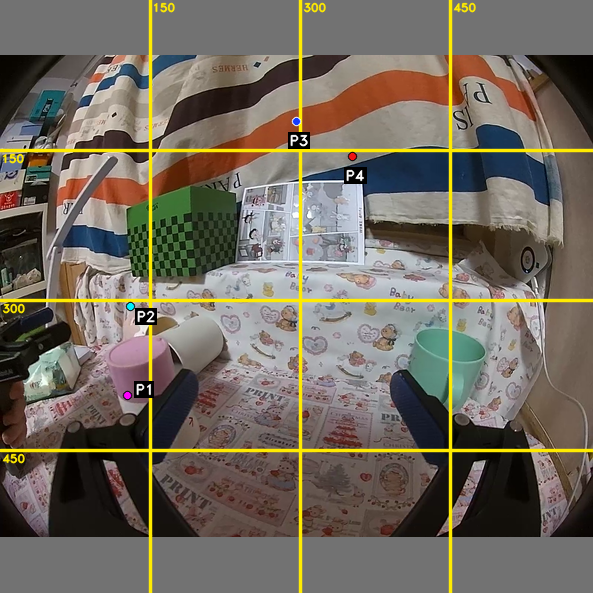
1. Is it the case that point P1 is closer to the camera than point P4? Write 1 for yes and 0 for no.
1
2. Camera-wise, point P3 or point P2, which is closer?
Point P3.
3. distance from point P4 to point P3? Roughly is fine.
121 millimeters.
